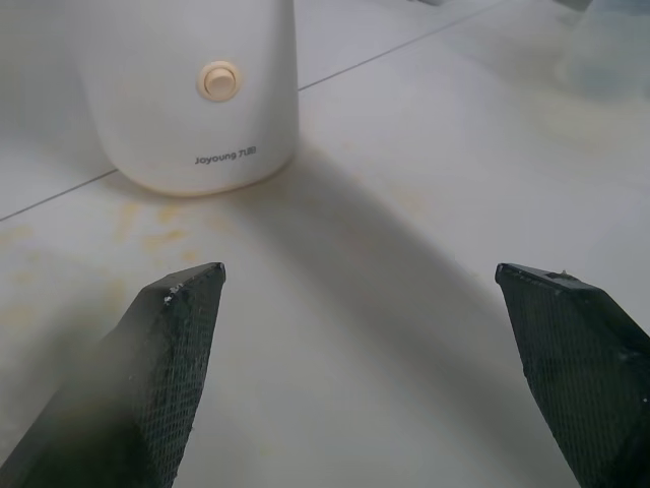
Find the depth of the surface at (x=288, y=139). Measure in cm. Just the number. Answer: 27.2
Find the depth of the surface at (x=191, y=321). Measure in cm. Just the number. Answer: 7.7
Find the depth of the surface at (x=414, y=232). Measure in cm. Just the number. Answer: 25.8
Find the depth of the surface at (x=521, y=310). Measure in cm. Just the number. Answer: 8.9
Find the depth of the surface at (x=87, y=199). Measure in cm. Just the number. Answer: 24.3
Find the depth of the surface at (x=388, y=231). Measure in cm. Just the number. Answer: 25.6
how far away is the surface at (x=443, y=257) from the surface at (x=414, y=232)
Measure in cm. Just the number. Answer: 2.5
